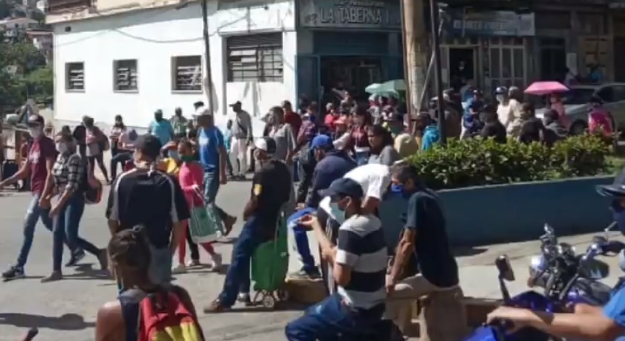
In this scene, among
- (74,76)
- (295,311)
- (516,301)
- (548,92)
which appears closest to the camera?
(516,301)

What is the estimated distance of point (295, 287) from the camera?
9.74 meters

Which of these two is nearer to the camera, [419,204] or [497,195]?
[419,204]

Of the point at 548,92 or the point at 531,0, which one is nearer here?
the point at 548,92

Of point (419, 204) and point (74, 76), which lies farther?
point (74, 76)

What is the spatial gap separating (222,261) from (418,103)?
843cm

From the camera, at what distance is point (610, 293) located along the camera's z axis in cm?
457

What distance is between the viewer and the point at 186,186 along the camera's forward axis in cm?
1128

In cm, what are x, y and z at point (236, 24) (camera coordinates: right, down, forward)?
(-198, -383, 2666)

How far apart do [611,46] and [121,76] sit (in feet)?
52.7

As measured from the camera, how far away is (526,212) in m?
12.6

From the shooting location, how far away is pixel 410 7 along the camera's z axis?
19.2m

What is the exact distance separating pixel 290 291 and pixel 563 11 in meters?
24.2

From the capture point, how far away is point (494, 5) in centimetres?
2908

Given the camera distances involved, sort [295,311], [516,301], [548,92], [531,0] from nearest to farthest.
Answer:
[516,301] → [295,311] → [548,92] → [531,0]

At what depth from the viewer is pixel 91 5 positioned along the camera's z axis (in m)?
33.2

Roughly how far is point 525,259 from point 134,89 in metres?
21.8

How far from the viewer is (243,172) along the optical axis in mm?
21625

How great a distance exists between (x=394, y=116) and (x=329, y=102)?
442 inches

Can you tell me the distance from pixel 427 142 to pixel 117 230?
743cm

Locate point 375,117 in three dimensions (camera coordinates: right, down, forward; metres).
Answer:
(1.23, -1.05, 19.92)

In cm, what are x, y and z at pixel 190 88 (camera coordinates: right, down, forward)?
(-343, -232, 2870)

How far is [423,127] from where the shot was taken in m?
15.4
